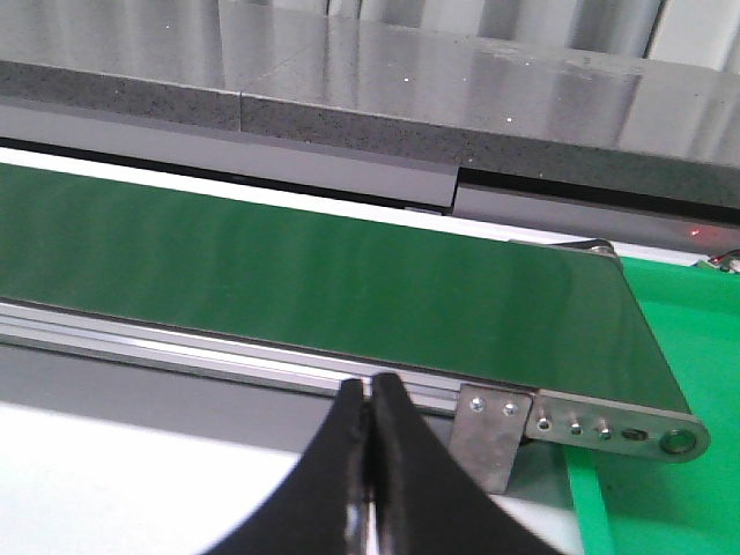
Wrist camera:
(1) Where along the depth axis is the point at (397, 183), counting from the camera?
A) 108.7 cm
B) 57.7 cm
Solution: B
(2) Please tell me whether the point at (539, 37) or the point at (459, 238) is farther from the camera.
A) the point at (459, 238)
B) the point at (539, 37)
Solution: B
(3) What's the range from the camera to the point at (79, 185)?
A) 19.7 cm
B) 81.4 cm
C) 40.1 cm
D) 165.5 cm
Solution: C
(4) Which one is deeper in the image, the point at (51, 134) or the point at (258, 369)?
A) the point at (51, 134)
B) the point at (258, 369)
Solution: A
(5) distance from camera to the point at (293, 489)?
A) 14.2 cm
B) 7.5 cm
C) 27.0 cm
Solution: B
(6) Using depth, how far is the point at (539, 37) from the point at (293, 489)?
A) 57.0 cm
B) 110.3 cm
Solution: B
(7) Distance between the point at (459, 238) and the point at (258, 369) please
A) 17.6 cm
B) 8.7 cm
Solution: A
